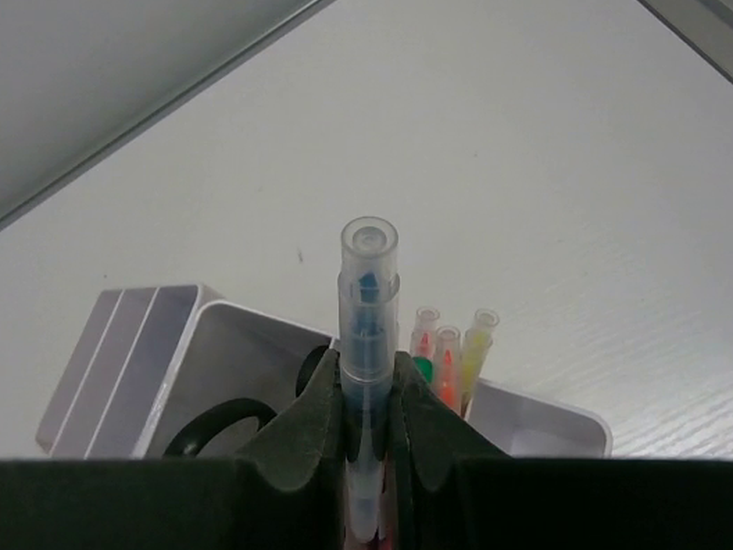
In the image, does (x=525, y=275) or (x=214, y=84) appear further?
(x=214, y=84)

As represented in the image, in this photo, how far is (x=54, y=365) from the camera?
423 millimetres

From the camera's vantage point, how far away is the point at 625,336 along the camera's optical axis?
0.268 metres

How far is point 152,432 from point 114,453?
0.189ft

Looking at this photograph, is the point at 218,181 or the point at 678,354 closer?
the point at 678,354

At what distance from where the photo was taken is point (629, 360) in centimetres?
26.3

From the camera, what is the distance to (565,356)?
27.6 centimetres

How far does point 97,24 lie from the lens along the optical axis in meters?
0.484

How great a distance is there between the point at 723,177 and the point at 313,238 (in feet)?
0.794

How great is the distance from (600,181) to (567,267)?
0.182 feet

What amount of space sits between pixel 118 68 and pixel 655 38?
457 millimetres

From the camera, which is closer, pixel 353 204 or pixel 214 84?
pixel 353 204

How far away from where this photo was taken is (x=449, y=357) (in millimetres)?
175

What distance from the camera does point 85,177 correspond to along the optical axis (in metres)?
0.509

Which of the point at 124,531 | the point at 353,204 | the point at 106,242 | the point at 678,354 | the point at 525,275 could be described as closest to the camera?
the point at 124,531

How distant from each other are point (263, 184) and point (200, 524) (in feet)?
1.282

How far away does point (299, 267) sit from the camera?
366 mm

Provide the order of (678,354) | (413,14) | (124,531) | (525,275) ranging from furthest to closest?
(413,14) → (525,275) → (678,354) → (124,531)

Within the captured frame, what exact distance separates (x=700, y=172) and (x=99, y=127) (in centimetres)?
53.4

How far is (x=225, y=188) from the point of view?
1.398ft

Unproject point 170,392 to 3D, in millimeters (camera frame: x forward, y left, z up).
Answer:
(198, 71, -43)

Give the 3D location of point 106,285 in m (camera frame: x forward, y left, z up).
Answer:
(0.436, 0.207, -0.008)

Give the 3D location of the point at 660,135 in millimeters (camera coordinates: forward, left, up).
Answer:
(303, -165, 78)
